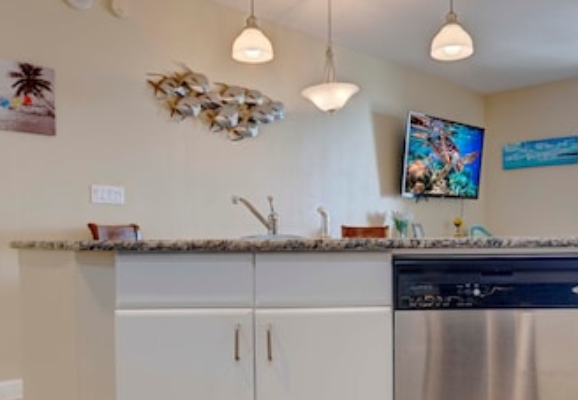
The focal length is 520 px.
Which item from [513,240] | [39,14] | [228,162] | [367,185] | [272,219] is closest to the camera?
[513,240]

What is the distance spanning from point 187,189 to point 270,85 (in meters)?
1.15

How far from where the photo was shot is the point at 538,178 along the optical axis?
227 inches

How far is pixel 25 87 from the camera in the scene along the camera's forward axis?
330 cm

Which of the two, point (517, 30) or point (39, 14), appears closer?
point (39, 14)

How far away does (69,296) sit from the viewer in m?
1.61

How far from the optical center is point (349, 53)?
16.4ft

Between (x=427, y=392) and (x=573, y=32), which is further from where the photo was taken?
(x=573, y=32)

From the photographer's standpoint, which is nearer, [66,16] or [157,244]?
[157,244]

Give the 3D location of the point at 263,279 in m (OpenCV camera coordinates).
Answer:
(-0.06, 0.23, 1.51)

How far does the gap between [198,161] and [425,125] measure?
99.8 inches

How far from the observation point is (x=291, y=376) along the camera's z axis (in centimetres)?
148

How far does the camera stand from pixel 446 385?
1422 mm

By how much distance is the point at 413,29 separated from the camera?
4401 millimetres

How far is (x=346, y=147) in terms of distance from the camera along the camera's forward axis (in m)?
4.89

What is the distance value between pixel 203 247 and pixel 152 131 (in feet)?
8.02

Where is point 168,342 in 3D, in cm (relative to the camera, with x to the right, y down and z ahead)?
(-33, 41, 152)

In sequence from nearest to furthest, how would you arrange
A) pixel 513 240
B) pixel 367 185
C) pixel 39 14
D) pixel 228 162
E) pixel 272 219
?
pixel 513 240, pixel 272 219, pixel 39 14, pixel 228 162, pixel 367 185

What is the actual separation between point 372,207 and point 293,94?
1332mm

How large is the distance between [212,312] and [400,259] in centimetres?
56

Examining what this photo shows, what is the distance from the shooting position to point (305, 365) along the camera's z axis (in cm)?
147

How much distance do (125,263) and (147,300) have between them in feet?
0.39

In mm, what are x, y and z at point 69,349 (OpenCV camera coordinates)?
(-627, 444, 1614)
